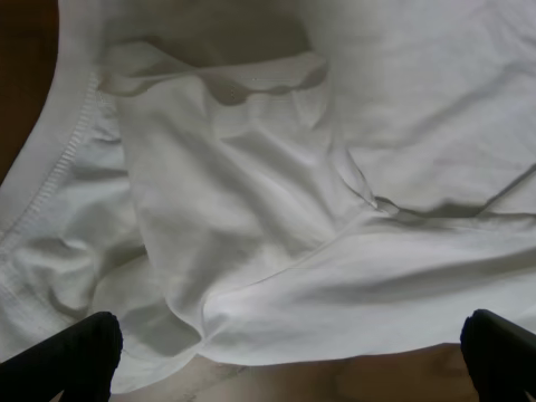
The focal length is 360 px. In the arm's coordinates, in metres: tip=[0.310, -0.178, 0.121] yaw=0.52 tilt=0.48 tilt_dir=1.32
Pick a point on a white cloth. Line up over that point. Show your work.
White cloth: at (274, 197)
Spot straight below the gripper: (220, 235)
Error right in the picture ~ 0.035 m
Error up in the picture ~ 0.020 m
Picture right, in the arm's axes = (cos(yaw), sin(yaw)) = (cos(0.52), sin(0.52)) = (0.868, 0.497)
Picture up, in the arm's axes = (-sin(yaw), cos(yaw)) = (-0.497, 0.868)
Move = error right * picture right + error up * picture up = 0.035 * (0.868, 0.497) + 0.020 * (-0.497, 0.868) = (0.020, 0.035) m
New position = tip + move = (0.310, -0.178) + (0.020, 0.035) = (0.330, -0.143) m
Length of the move = sqrt(0.020**2 + 0.035**2) = 0.040 m
Already lined up (within 0.02 m)? 0.040 >= 0.02, so no
